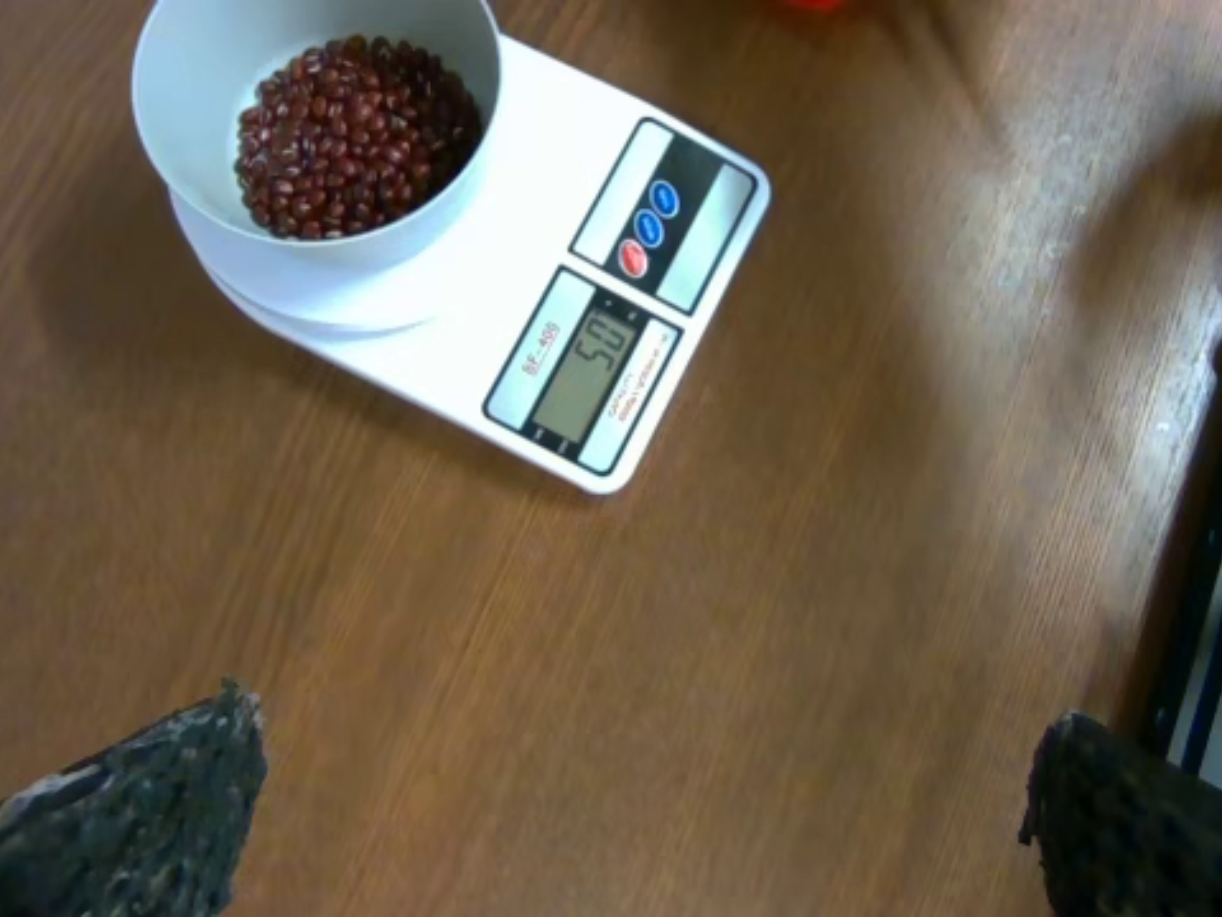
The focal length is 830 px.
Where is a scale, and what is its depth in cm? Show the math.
Position in the image: (553, 301)
Endpoints: (379, 386), (544, 56)
Size in pixels = √((544 − 379)² + (386 − 56)²) = 369 px
True size ≈ 15.3 cm
Depth = focal length × true size ÷ size in pixels = 830 × 15.3 ÷ 369 = 34.4 cm
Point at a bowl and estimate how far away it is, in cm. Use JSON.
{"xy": [215, 42], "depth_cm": 28.9}
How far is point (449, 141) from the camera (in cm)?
30.7
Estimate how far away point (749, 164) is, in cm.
34.4
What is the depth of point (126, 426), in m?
0.332
